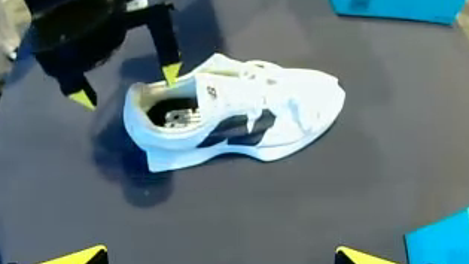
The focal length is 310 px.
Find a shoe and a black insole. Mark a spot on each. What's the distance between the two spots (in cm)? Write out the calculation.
Shoe: at (264, 111), depth ≈ 36.8 cm
Black insole: at (180, 103), depth ≈ 40.1 cm
Offset across the image ≈ 10.4 cm
Depth offset = 40.1 - 36.8 = 3.3 cm
Distance = √(offset across the image² + depth offset²) = √(10.4² + 3.3²) = 10.9 cm
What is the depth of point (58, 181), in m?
0.41
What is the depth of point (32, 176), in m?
0.41
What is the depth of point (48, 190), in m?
0.40
